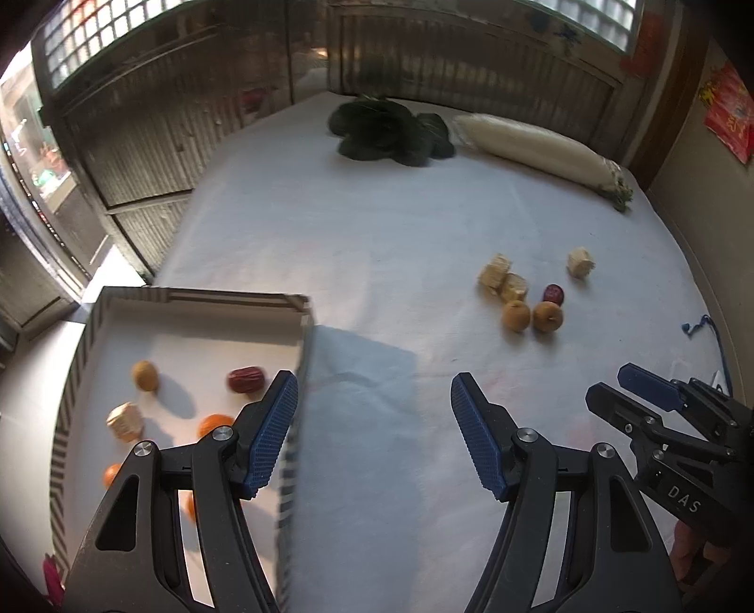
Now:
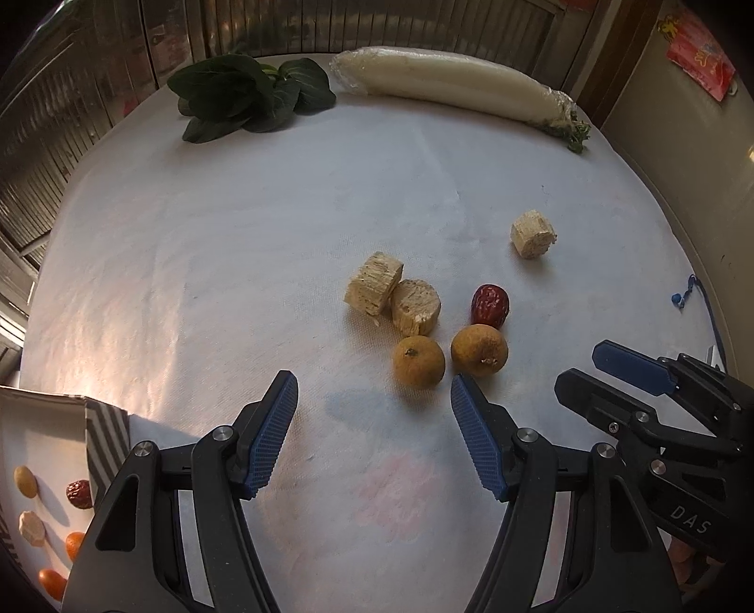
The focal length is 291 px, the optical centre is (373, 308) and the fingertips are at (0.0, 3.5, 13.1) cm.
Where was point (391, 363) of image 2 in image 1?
[501, 314]
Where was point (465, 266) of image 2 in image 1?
[540, 274]
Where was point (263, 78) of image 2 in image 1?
[412, 126]
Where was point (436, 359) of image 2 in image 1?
[527, 312]
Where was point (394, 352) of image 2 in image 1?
[503, 309]
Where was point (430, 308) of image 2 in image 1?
[523, 288]
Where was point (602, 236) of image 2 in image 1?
[630, 272]
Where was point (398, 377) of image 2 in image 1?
[506, 321]
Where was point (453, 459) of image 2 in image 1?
[531, 376]
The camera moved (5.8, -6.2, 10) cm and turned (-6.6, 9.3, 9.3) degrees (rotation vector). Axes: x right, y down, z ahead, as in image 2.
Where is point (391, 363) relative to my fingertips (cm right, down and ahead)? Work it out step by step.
Same point in image 1: (501, 314)
Lens distortion: small
Without the rotation = (501, 314) rotated by (6.6, -9.3, -9.3) degrees = (446, 265)
Disparity in y = 265 - 363 = -98 px
Pixels from centre = 265 - 308 = -43 px
Depth = (focal length * move down - pixels from centre * move ahead) / disparity = (291 * (-6.2) - (-43) * 10) / (-98) = (-1804.2 - (-430)) / (-98) = -1374.2 / (-98) = 14.0 cm
Right of the camera = (x - centre x) * depth / focal length = (391 - 373) * 14.0 / 291 = 0.9 cm
Down from the camera = (y - centre y) * depth / focal length = (363 - 308) * 14.0 / 291 = 2.6 cm
From the fingertips = (right, down, depth) - fingertips = (0.9, 2.6, 14.0) - (0.0, 3.5, 13.1) = (0.9, -0.9, 0.9) cm
Would the fingertips close on that exact spot? maybe
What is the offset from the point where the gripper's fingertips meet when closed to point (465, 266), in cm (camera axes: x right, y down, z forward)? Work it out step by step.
Same point in image 1: (540, 274)
Lens distortion: too large to triangulate
Depth by eye ~ 17.1 cm
Right of the camera ~ 5.7 cm
Down from the camera ~ -2.6 cm
From the fingertips = (right, down, depth) - fingertips = (5.7, -2.6, 17.1) - (0.0, 3.5, 13.1) = (5.7, -6.1, 4.0) cm
Would the fingertips close on that exact spot? no
